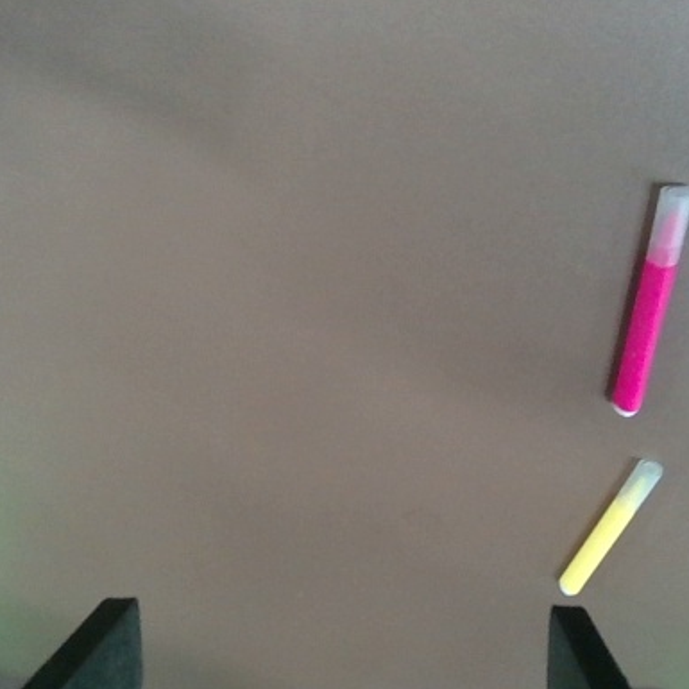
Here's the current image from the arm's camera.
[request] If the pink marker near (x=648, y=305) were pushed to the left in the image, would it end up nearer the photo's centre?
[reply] yes
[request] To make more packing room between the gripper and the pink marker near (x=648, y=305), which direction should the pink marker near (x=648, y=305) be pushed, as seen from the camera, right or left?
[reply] right
